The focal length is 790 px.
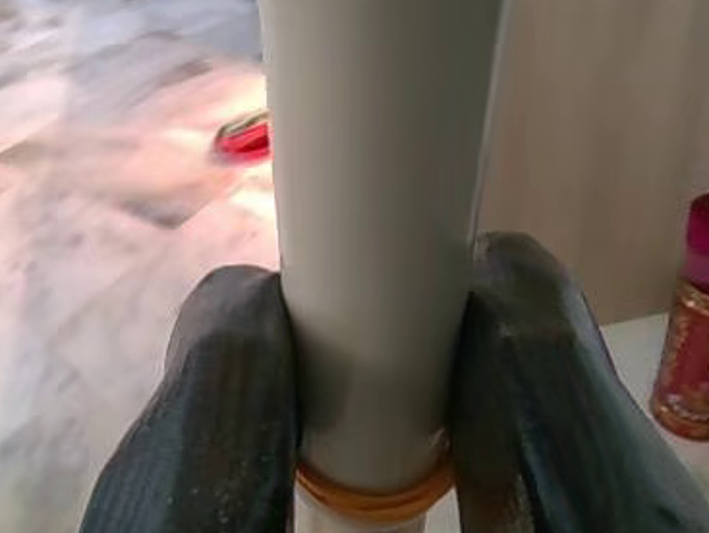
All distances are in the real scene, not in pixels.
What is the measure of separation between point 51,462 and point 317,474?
3.460 feet

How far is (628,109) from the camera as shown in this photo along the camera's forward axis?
88.3 cm

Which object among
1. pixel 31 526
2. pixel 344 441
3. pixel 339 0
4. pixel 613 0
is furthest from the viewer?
pixel 31 526

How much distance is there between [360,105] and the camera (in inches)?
2.56

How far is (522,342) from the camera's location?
0.240 ft

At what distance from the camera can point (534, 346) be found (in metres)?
0.073

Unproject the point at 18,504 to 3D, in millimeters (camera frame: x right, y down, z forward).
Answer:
(-431, 306, 989)

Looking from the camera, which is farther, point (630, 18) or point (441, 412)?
point (630, 18)

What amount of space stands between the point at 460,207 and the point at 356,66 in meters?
0.019

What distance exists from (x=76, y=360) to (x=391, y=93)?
121.7cm

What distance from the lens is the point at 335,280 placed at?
0.078m

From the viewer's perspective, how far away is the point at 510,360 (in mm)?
69

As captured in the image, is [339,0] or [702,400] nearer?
[339,0]

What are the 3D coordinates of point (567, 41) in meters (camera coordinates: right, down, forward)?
(0.219, -0.232, 0.821)

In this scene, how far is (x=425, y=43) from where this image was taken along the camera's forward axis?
0.205 ft

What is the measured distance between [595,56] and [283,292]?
2.710ft

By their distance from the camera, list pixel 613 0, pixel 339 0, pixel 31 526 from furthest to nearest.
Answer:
pixel 31 526 → pixel 613 0 → pixel 339 0

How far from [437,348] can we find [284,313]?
0.017 meters

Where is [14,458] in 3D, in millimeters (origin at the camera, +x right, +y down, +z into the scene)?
(-464, 263, 1051)

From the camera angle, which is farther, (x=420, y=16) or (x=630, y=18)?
(x=630, y=18)

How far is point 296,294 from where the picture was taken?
0.083m

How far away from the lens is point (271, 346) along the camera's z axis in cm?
7.6

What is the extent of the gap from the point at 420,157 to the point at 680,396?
95.9cm
